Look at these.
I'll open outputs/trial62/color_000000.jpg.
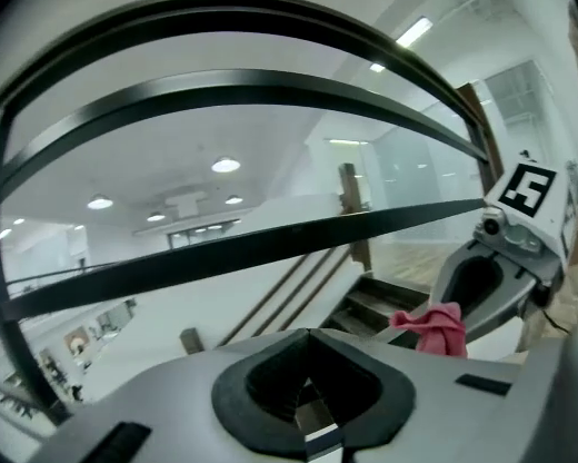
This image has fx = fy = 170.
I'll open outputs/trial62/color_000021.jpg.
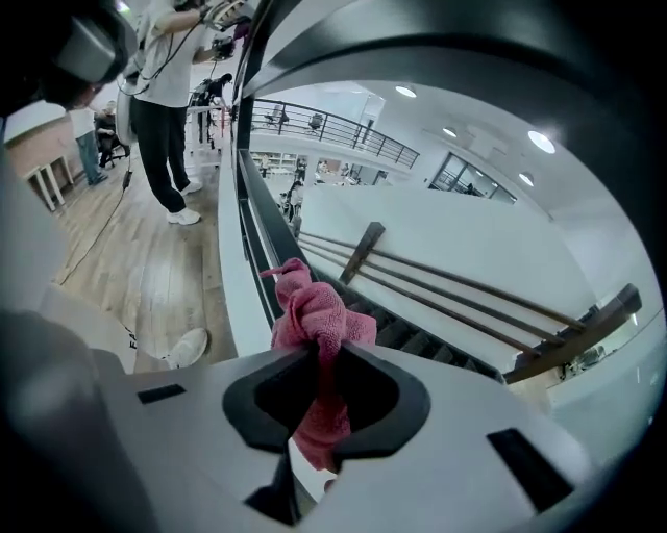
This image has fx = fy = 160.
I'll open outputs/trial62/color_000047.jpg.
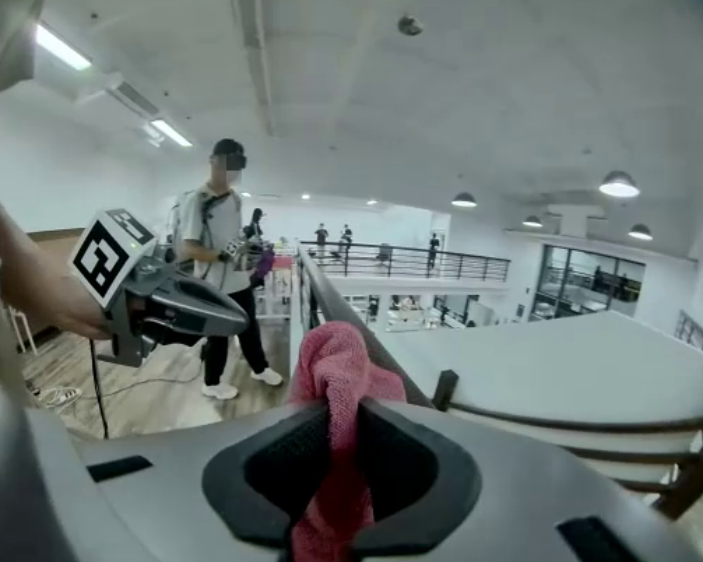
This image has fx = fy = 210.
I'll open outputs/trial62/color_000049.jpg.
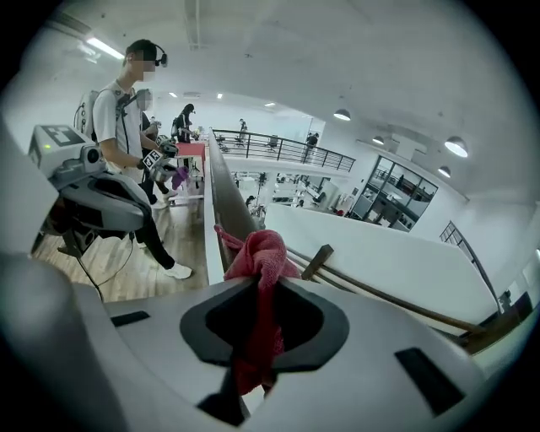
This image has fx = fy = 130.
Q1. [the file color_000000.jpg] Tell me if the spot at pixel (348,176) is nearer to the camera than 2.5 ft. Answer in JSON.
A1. {"estimate": false}

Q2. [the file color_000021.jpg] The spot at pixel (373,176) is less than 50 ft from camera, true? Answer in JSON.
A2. {"estimate": true}

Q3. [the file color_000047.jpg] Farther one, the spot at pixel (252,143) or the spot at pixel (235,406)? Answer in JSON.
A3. {"estimate": "spot at pixel (252,143)"}

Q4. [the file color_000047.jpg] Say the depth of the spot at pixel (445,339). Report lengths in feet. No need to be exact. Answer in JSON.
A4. {"estimate_ft": 8}

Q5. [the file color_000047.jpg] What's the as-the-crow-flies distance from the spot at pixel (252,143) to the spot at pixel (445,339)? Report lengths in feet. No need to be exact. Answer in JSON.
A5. {"estimate_ft": 18}

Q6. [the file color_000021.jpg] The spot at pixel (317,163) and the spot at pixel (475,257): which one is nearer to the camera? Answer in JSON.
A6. {"estimate": "spot at pixel (475,257)"}

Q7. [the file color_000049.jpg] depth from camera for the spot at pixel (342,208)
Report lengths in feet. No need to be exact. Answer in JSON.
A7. {"estimate_ft": 26}

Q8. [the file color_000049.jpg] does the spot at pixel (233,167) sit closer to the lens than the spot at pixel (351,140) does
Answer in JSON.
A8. {"estimate": true}

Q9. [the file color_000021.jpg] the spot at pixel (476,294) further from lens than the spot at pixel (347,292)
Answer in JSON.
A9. {"estimate": false}

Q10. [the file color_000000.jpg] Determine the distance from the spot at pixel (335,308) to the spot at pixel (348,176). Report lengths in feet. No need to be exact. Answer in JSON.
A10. {"estimate_ft": 5}

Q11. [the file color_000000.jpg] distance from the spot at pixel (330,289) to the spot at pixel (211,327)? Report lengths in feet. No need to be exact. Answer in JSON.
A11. {"estimate_ft": 4}

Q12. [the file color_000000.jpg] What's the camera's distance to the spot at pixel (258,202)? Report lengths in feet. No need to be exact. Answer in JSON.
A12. {"estimate_ft": 25}

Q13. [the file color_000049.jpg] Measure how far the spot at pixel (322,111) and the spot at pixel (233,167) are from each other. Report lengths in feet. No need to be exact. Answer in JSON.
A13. {"estimate_ft": 14}

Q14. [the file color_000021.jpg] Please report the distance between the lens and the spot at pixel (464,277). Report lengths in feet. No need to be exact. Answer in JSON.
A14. {"estimate_ft": 4}

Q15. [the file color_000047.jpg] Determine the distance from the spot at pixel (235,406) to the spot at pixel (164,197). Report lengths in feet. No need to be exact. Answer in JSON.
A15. {"estimate_ft": 18}

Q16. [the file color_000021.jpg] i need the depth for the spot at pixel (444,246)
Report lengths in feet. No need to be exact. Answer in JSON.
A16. {"estimate_ft": 4}

